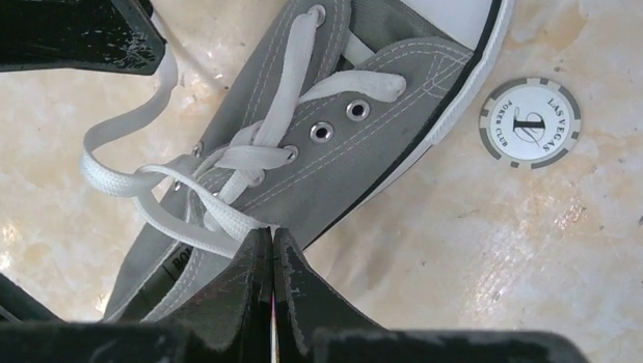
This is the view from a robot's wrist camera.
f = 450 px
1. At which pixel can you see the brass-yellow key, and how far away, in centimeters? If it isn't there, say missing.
missing
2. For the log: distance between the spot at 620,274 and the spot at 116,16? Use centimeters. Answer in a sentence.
The distance is about 22.3 centimetres.
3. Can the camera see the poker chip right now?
yes
